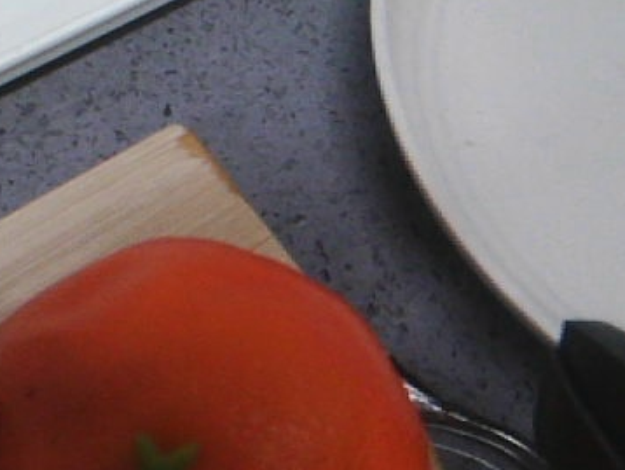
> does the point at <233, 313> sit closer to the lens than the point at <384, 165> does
yep
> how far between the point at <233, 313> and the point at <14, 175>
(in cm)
9.8 centimetres
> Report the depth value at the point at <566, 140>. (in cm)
20.9 centimetres
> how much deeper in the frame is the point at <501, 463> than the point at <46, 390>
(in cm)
6.9 centimetres
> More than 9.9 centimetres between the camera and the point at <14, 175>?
yep
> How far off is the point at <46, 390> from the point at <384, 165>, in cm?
11.5 centimetres
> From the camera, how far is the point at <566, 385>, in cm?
11.6 centimetres
